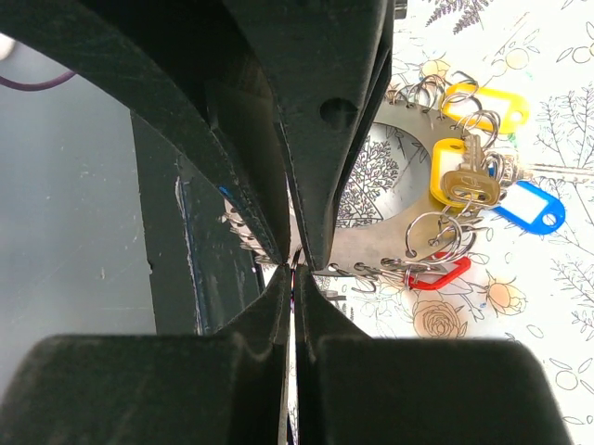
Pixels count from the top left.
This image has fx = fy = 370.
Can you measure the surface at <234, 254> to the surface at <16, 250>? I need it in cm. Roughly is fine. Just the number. 37
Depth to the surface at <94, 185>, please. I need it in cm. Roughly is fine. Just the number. 40
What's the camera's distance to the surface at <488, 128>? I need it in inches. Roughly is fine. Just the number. 8
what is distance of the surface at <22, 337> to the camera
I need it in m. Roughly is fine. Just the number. 0.45
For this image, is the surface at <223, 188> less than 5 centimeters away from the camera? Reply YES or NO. NO.
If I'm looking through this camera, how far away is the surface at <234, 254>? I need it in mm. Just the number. 294
